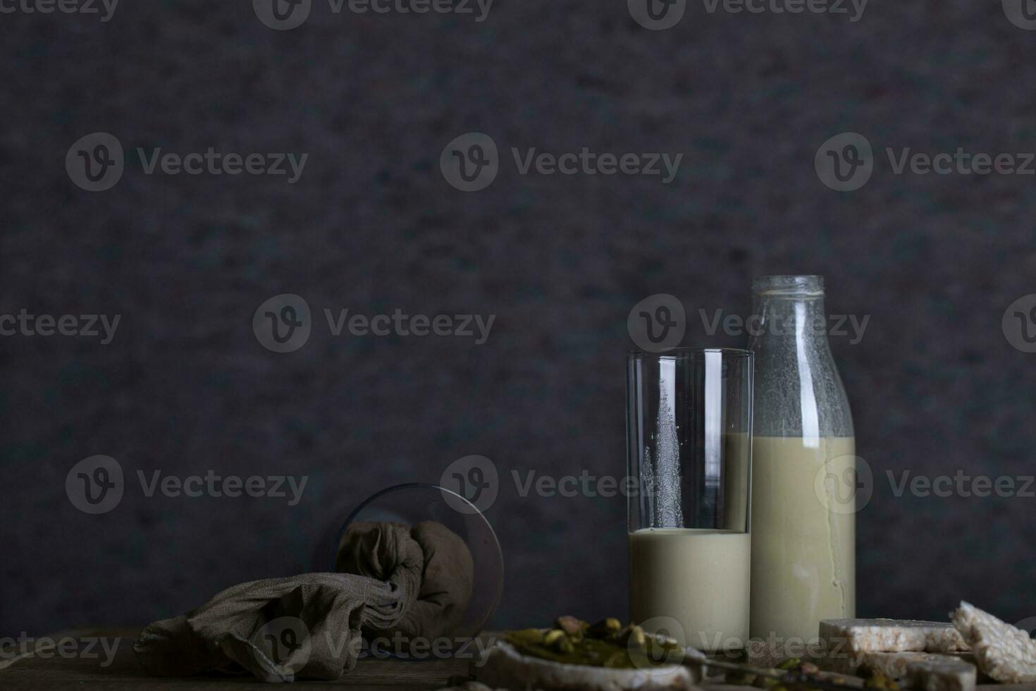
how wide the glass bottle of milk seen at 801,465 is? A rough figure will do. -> 6 cm
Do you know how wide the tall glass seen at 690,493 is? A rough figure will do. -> 7 cm
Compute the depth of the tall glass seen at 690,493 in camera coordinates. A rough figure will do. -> 94 cm
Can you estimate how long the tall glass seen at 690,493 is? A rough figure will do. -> 17 cm
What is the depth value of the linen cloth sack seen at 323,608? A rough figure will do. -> 93 cm
